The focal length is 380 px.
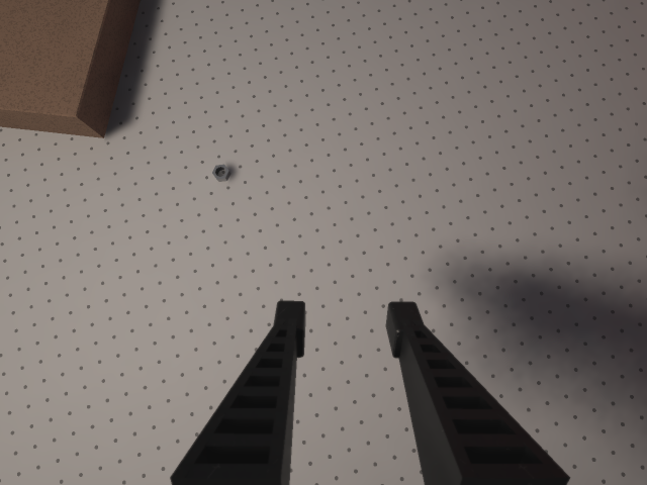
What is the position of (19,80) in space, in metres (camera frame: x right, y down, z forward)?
(-0.188, -0.100, 0.235)

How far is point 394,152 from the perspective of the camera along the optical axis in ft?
0.811

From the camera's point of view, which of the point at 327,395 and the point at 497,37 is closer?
the point at 327,395

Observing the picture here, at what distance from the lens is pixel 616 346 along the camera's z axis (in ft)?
0.719

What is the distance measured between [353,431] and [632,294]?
0.183 meters

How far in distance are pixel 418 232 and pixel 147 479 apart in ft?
0.696

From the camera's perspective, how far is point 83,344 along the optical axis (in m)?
0.230

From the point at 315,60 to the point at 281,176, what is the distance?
88 millimetres

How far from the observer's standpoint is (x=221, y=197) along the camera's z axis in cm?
24.5

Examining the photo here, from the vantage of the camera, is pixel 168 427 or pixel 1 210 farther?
pixel 1 210

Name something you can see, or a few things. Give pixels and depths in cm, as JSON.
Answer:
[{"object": "nut", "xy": [217, 170], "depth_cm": 24.6}]

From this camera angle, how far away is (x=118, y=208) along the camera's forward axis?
0.807ft

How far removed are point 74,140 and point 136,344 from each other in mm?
144

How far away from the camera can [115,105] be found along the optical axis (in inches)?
10.27

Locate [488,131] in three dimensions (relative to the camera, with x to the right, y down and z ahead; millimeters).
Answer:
(108, -72, 248)

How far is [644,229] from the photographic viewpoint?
232 millimetres

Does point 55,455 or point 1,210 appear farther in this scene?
point 1,210

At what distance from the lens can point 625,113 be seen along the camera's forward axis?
0.247 meters
